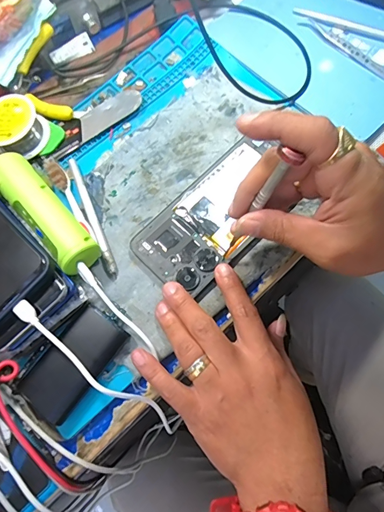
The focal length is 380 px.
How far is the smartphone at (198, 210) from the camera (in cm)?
33.4
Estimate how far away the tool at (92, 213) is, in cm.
34.0
